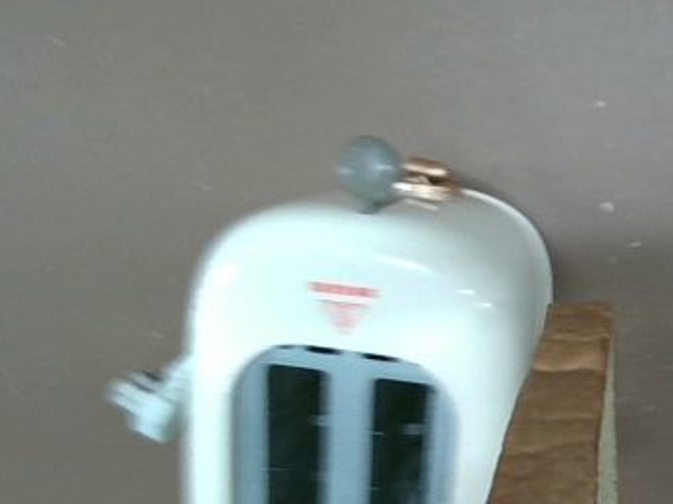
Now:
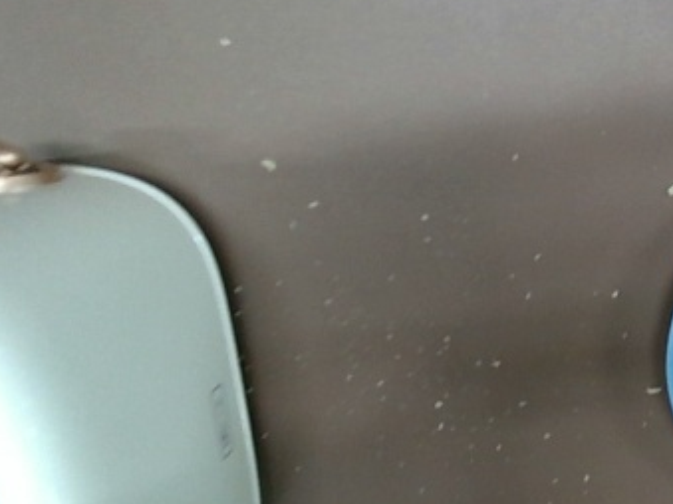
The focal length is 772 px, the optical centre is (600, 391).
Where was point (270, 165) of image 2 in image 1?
[609, 207]
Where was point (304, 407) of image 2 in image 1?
hidden
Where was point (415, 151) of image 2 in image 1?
out of view
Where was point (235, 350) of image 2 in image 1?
hidden
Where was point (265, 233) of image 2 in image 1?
[586, 263]
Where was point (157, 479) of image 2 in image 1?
hidden
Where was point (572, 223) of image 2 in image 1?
out of view
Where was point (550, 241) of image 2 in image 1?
out of view
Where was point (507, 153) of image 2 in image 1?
out of view
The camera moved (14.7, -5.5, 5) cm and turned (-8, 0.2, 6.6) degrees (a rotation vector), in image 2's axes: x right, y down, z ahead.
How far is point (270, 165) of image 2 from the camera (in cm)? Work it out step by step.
Match in image 1: (609, 207)
Lens distortion: small
Corrected for the turn = (609, 207) rotated by (8, -0.2, -6.6) degrees = (578, 89)
Parallax in x = 578 - 270 = 308 px
Pixels from centre = 578 - 600 = -22 px
Depth = (focal length * move right - pixels from centre * move ahead) / parallax = (772 * 14.7 - (-22) * 5) / 308 = (11348.4 - (-110)) / 308 = 11458.4 / 308 = 37.2 cm
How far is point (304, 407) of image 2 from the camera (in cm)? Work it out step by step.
Match in image 1: hidden, so can't triangulate
Estimated depth: about 42.7 cm
